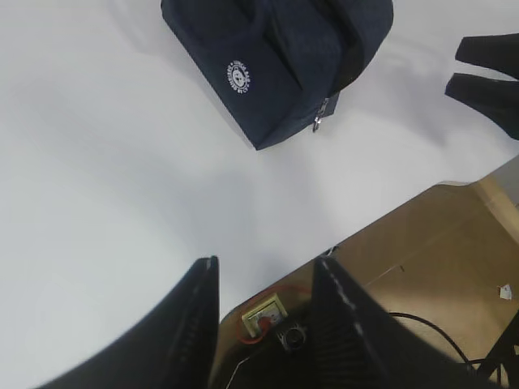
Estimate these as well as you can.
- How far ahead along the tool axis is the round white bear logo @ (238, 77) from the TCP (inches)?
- approx. 13.4 in
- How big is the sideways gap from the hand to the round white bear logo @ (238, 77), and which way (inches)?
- left: 1.1 in
